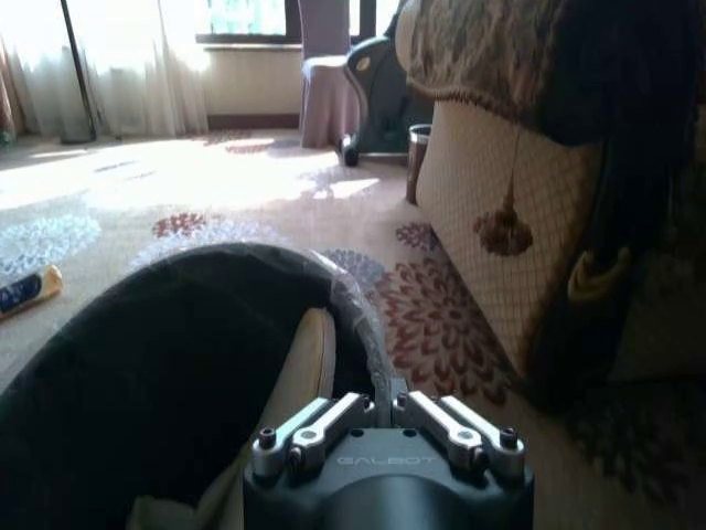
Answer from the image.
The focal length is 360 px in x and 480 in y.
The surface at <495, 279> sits 0.87 m from the camera.
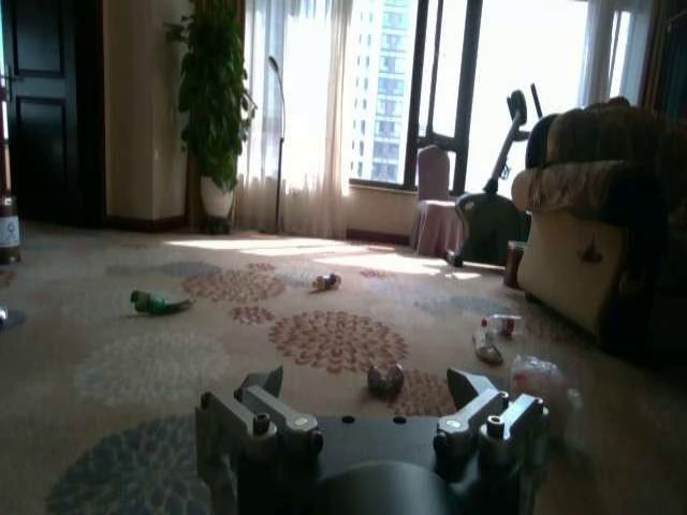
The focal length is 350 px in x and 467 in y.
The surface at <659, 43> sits 3.61 m from the camera.
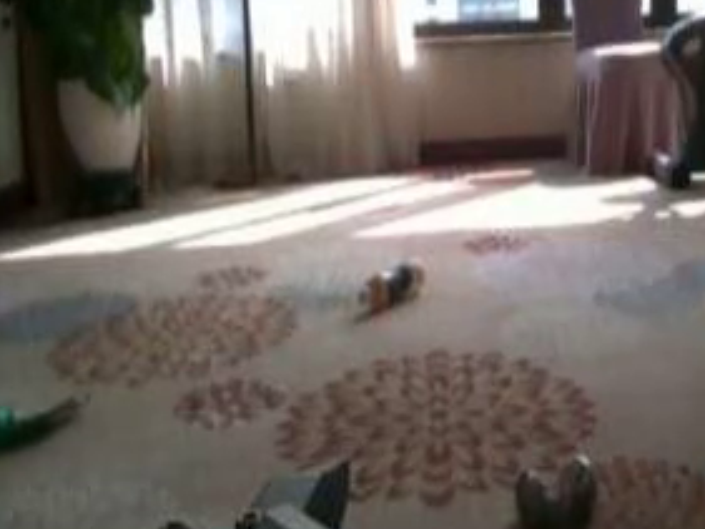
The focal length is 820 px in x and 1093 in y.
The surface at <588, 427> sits 1.38 m from the camera.
